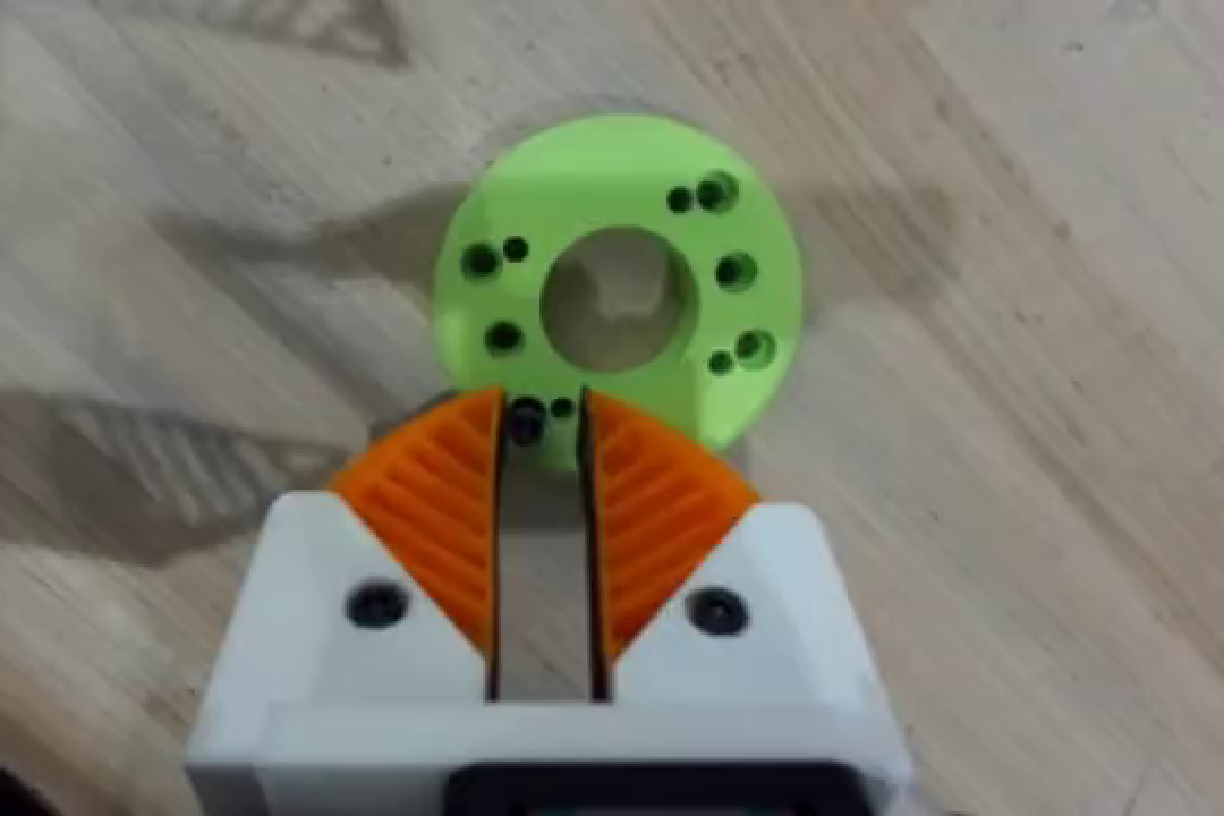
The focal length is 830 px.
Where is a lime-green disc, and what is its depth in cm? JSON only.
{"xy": [608, 171], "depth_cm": 19.1}
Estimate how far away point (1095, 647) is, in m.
0.242
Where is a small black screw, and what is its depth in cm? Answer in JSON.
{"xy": [715, 604], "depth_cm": 14.2}
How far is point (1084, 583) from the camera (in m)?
0.238
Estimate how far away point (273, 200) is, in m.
0.209
